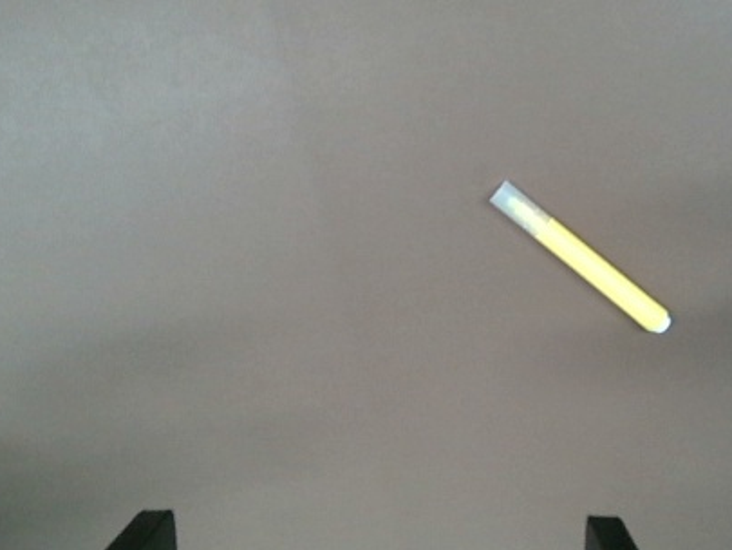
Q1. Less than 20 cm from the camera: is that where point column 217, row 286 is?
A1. No

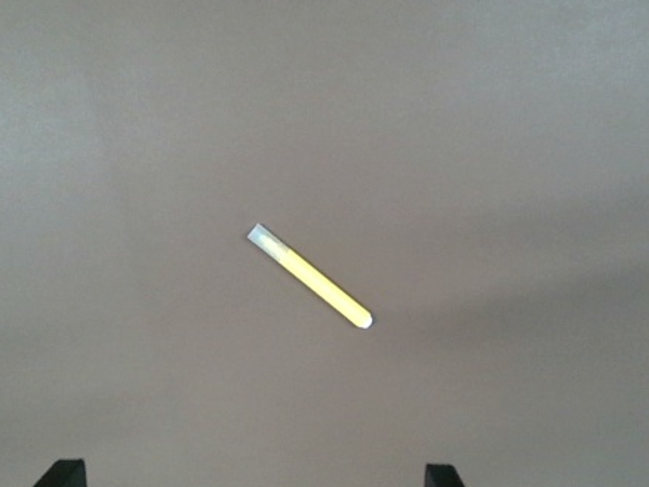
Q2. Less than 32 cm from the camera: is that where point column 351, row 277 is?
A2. No

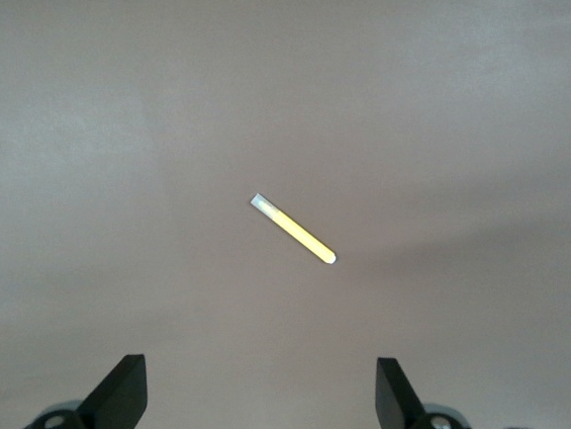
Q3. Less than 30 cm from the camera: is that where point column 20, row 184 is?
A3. No

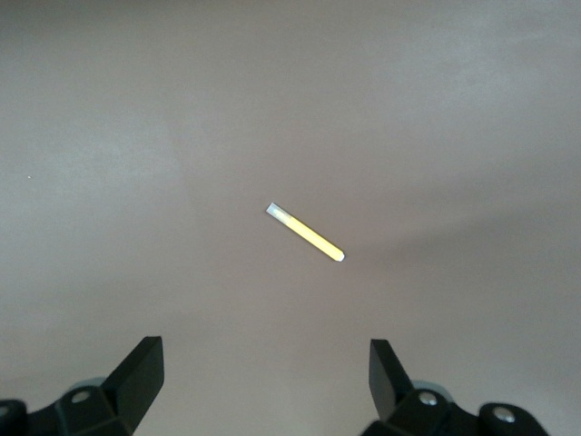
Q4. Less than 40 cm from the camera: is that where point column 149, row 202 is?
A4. No

